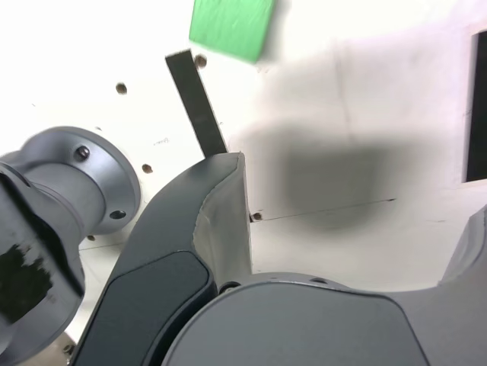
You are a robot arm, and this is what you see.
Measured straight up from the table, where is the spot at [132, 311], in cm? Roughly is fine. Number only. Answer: 18
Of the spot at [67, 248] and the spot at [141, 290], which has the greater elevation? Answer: spot at [141, 290]
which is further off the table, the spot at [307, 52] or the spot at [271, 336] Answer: spot at [271, 336]
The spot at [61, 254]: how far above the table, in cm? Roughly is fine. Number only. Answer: 9
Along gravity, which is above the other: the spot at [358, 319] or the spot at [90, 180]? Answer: spot at [358, 319]
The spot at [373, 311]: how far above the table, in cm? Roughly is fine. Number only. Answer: 18
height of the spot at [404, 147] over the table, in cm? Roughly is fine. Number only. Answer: 0
